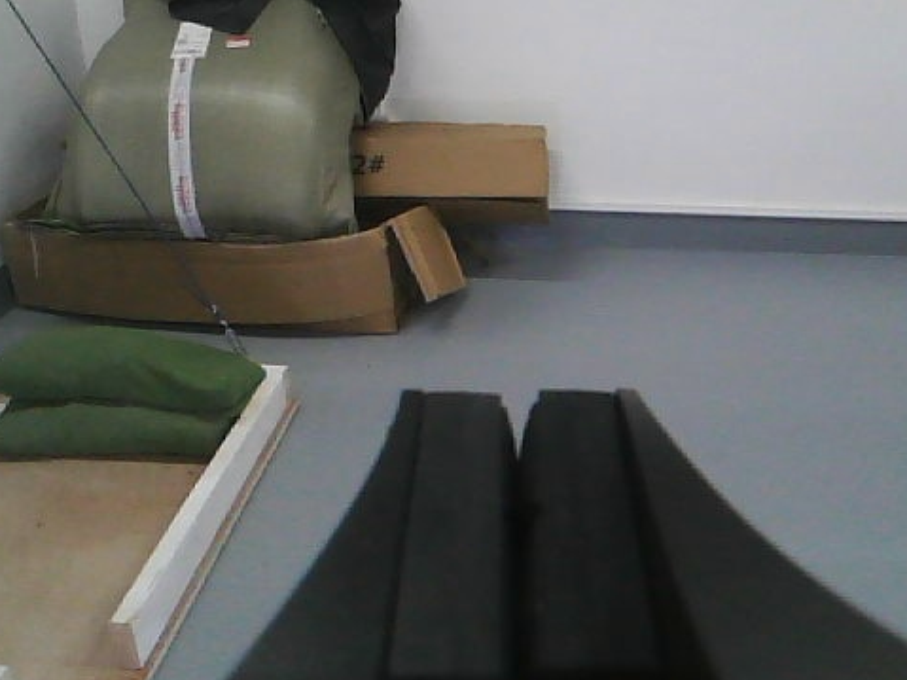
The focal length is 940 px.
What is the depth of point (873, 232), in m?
2.422
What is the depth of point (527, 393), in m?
1.815
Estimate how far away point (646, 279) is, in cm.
230.1
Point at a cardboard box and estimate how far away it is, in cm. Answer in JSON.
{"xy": [478, 173], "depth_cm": 215.8}
